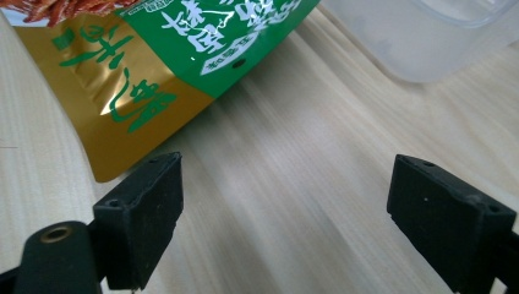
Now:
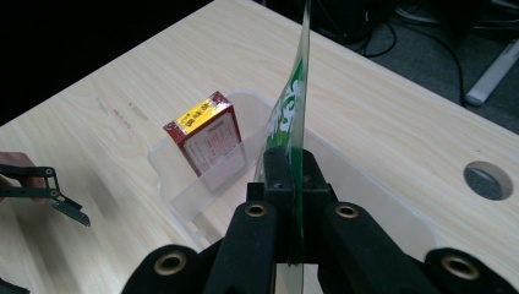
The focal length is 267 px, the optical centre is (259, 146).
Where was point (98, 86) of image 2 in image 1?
out of view
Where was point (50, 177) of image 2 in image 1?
out of view
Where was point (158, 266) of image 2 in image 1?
on the gripper
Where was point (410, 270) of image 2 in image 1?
on the gripper
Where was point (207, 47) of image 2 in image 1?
out of view
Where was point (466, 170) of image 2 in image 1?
out of view
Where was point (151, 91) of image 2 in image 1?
out of view
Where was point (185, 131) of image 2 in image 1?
out of view
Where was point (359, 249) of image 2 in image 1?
on the gripper
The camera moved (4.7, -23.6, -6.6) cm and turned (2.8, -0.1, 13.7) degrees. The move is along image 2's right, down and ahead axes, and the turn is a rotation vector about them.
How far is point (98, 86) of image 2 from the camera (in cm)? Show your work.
Match in image 1: out of view, so can't triangulate
Depth: about 44.4 cm
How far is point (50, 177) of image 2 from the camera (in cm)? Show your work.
Match in image 1: out of view, so can't triangulate
Depth: about 26.8 cm
